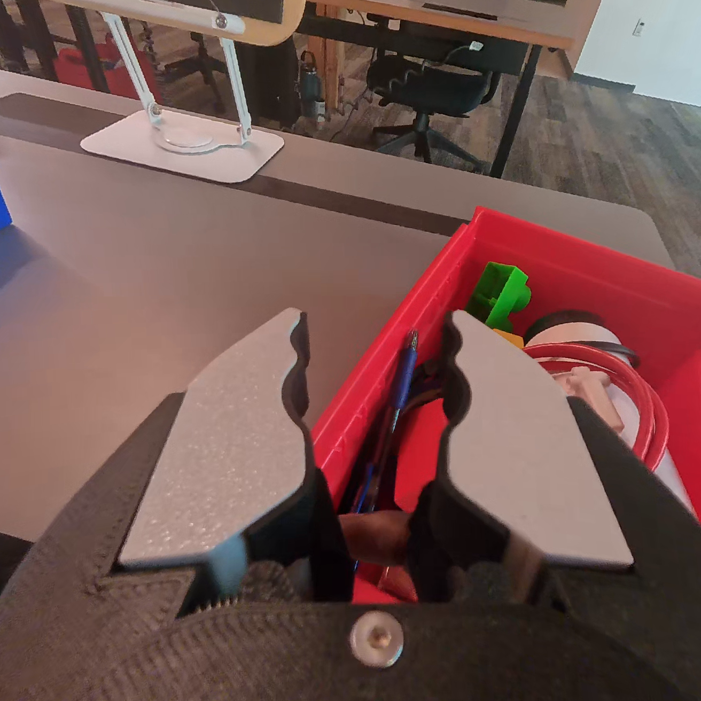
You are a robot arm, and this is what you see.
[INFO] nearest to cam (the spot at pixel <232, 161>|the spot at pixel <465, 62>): spot at pixel <232, 161>
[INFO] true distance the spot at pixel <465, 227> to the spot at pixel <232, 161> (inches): 15.0
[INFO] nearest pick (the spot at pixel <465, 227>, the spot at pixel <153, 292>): spot at pixel <465, 227>
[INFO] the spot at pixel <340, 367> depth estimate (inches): 13.8
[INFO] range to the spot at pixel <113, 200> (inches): 19.3
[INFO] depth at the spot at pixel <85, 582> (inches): 2.4
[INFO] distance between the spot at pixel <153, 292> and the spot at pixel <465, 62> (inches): 60.6
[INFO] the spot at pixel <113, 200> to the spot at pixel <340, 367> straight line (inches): 13.4
